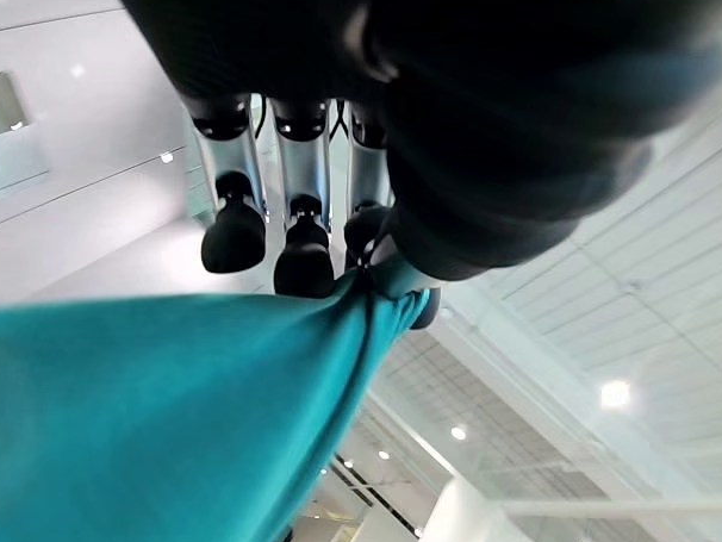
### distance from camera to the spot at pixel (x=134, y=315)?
About 115 millimeters

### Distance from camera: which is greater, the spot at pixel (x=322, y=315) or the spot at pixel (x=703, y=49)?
The spot at pixel (x=322, y=315)

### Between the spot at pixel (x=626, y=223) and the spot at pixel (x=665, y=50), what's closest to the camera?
The spot at pixel (x=665, y=50)

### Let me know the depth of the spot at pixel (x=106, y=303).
About 115 millimeters

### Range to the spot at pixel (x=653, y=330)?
About 1813 millimeters

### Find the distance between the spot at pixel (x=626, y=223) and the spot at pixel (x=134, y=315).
About 1961 millimeters

